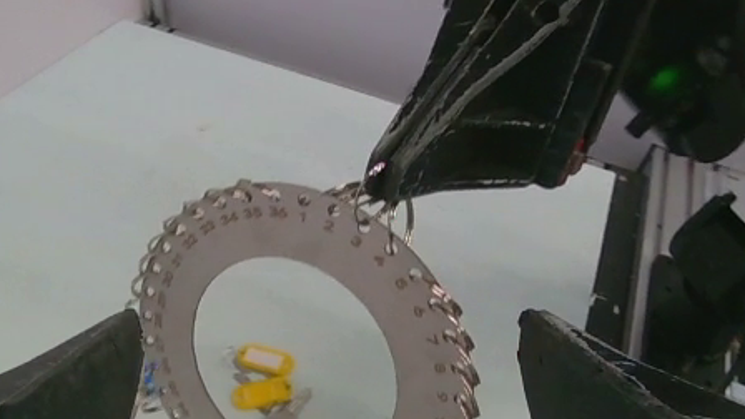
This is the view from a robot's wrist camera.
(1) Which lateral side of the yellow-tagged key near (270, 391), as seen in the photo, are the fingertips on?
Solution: right
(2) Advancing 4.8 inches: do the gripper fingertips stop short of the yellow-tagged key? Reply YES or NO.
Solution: YES.
